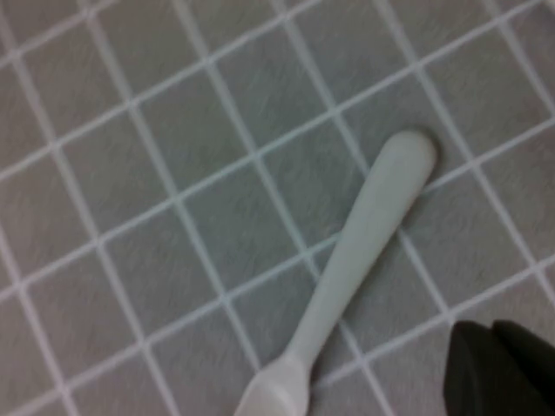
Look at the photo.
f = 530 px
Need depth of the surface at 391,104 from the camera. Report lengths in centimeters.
Around 22.9 centimeters
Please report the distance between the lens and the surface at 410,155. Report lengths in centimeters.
Around 21.4 centimeters
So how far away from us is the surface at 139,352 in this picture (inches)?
Around 9.1 inches
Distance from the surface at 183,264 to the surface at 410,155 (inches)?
Around 4.2 inches
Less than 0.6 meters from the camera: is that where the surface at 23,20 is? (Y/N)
Y
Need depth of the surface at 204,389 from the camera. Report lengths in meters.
Around 0.226 meters
